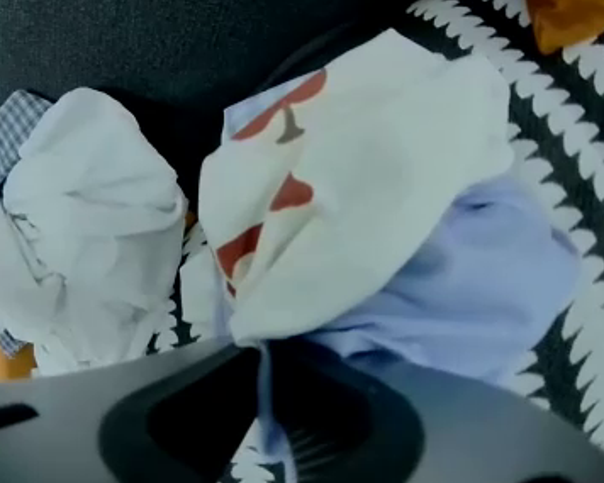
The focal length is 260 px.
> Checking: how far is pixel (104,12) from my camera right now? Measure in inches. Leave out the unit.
4.6
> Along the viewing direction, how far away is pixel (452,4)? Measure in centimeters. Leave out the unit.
15.6
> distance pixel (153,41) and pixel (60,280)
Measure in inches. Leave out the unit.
9.0
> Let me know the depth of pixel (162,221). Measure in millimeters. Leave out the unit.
204
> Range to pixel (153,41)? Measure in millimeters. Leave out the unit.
153
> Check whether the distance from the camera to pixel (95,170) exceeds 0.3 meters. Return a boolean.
false
